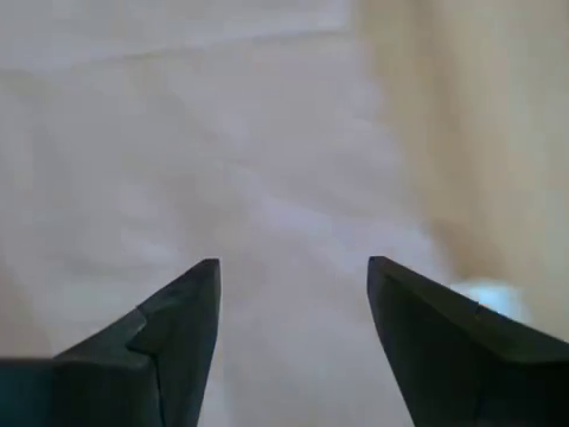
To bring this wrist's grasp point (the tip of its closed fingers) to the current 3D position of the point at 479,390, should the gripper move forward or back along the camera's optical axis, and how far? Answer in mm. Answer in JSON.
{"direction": "back", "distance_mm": 46}

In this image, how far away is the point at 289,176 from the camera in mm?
192

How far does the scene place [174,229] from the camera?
0.175m

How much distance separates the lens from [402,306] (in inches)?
3.43

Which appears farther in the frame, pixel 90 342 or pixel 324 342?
pixel 324 342

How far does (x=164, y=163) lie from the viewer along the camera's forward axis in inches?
7.10

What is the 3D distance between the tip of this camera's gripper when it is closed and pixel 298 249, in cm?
7.5

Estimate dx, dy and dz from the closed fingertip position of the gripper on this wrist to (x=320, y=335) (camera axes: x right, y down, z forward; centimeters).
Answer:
(1.3, 3.8, 6.9)

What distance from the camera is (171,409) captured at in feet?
0.211

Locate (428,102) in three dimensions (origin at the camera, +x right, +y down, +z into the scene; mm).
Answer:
(79, -61, 216)

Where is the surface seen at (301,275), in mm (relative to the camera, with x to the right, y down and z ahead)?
(8, 29, 182)

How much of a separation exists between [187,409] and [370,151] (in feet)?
0.526

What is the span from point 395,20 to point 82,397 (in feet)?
0.795

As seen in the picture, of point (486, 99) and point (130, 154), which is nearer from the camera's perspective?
point (130, 154)

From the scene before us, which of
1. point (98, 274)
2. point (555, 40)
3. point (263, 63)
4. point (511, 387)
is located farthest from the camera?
point (555, 40)

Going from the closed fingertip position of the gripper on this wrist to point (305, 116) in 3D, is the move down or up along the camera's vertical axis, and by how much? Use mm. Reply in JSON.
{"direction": "up", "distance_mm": 68}

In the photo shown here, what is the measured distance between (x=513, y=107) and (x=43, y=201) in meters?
0.254

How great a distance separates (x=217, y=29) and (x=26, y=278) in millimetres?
153

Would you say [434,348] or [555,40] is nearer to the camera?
[434,348]

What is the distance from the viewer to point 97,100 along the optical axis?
0.589 feet

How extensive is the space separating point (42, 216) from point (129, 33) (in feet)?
0.331

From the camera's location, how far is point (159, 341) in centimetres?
5.9

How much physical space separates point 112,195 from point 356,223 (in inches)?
4.64

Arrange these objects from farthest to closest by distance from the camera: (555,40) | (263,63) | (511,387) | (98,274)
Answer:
(555,40)
(263,63)
(98,274)
(511,387)

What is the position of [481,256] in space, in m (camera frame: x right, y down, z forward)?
(0.101, 0.022, 0.204)

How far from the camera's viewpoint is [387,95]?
21.2 cm

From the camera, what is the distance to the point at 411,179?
8.06 inches
